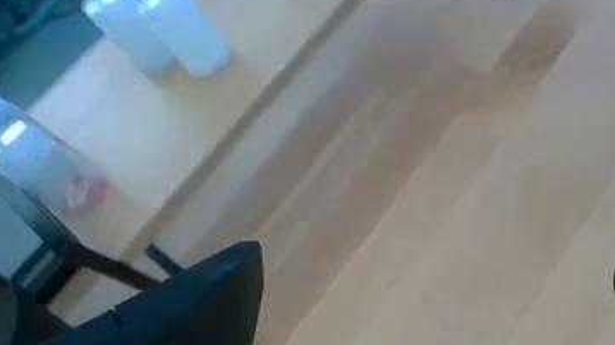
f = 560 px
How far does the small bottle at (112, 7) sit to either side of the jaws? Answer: left: 19.5 centimetres
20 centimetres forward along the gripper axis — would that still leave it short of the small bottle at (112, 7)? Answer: yes
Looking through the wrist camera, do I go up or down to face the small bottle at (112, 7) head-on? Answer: up
